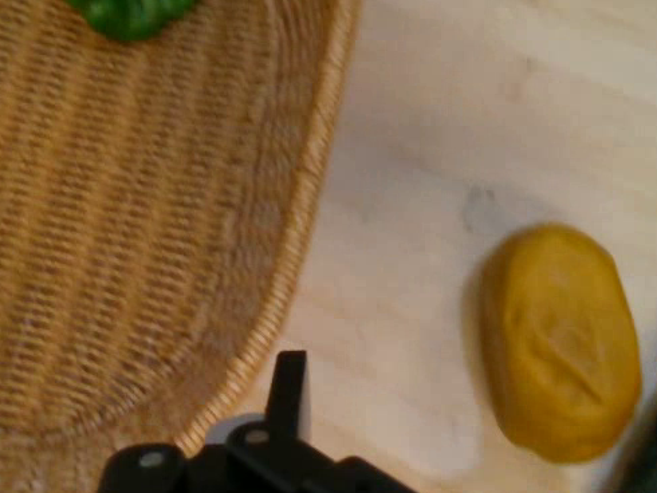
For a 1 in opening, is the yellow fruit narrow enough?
nope

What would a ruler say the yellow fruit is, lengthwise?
3.3 in

